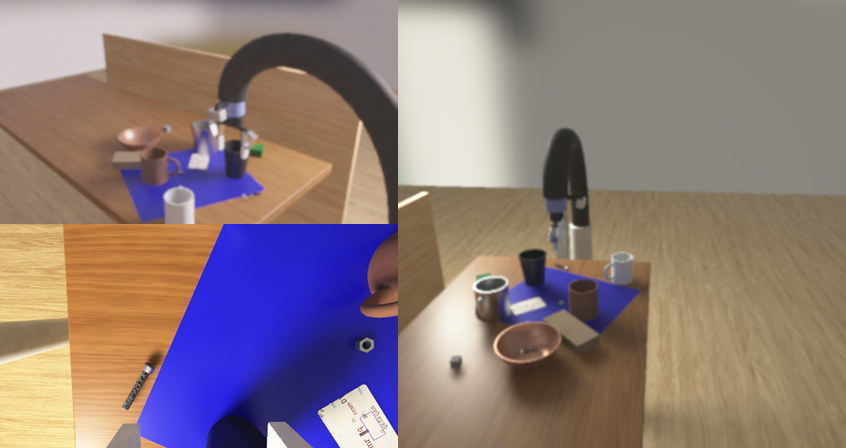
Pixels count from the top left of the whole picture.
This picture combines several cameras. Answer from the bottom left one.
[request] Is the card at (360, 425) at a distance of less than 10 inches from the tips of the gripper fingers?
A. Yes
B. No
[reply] A.
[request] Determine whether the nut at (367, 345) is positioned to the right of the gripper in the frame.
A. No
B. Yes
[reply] B.
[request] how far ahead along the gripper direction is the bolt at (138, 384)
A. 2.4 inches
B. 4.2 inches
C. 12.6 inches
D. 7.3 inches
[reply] B.
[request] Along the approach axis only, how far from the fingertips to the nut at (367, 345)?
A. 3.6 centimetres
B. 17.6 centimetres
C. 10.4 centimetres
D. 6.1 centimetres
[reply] C.
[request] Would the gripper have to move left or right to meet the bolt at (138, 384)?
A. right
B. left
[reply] B.
